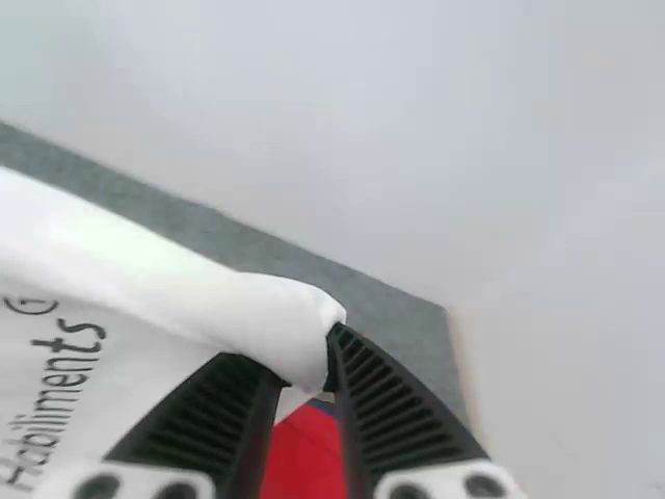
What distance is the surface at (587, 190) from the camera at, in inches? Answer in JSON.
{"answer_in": 22.4}
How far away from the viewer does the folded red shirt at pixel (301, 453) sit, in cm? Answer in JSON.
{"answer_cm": 43.7}
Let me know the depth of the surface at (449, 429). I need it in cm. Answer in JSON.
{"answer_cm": 8.8}
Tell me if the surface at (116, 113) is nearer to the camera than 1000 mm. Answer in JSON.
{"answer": true}
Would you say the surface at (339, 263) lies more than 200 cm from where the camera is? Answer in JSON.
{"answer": false}
